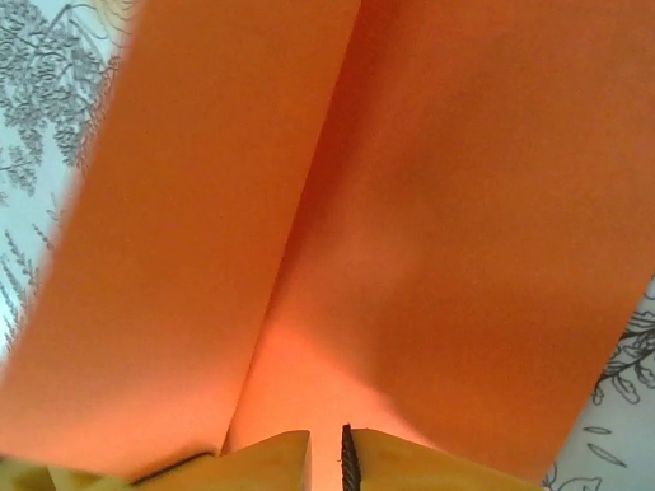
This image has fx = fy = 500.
| distance camera to the point at 55,165 | 6.2 inches |
| the point at 24,78 z-depth | 6.0 inches |
| farther of the point at 47,120 and the point at 444,297 | the point at 47,120 |
| the point at 354,258 depth value | 3.8 inches |
